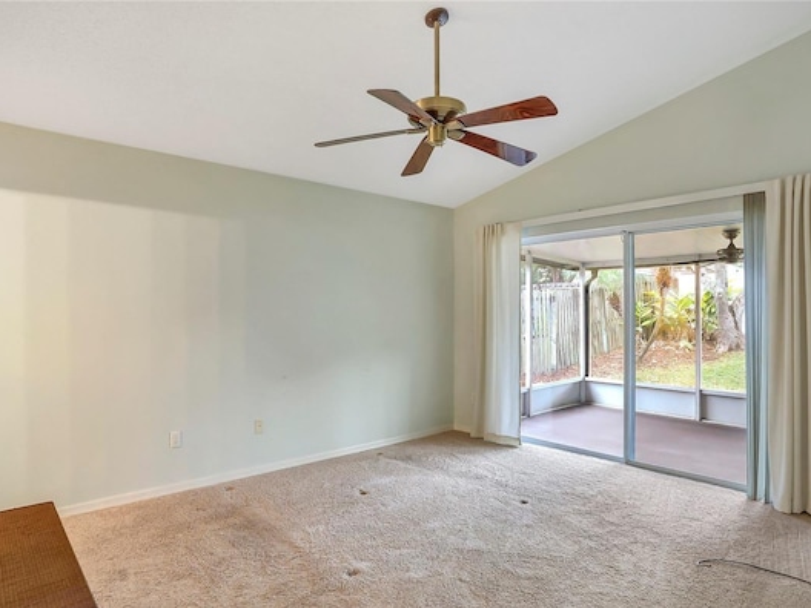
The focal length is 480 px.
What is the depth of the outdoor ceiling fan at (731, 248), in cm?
384.4
